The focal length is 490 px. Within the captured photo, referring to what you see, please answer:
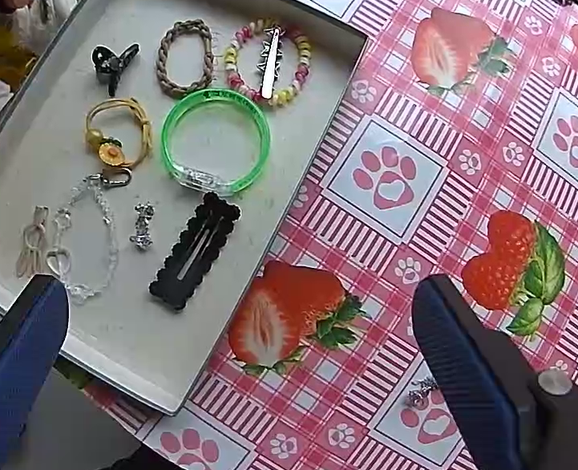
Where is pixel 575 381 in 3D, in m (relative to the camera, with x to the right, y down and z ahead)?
(0.236, 0.129, 0.345)

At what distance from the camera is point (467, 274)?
13.76 inches

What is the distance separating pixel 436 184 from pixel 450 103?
6.8 cm

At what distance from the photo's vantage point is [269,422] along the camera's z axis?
33.4 centimetres

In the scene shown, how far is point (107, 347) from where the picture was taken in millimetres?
329

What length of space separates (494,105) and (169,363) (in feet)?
1.033

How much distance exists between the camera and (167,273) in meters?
0.331

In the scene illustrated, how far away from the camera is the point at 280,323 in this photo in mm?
341

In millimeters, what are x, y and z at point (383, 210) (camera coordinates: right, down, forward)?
(68, -16, 351)

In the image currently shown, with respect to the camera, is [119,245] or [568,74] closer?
[119,245]

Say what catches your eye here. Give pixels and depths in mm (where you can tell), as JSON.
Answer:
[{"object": "clear chain", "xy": [89, 237]}, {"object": "braided bracelet", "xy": [185, 57]}, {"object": "beaded bracelet", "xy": [269, 62]}, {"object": "yellow cord bracelet", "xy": [117, 131]}, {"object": "green bangle", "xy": [217, 143]}, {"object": "black hair clip", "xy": [196, 251], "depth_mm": 335}]

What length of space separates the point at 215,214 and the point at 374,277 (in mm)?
120

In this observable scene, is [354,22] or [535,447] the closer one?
[535,447]

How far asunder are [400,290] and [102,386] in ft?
0.728

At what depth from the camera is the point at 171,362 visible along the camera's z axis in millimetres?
331

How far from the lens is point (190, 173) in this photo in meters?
0.333

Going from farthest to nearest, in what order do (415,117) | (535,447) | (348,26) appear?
(415,117) > (348,26) > (535,447)

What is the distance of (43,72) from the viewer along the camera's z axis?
0.324 metres
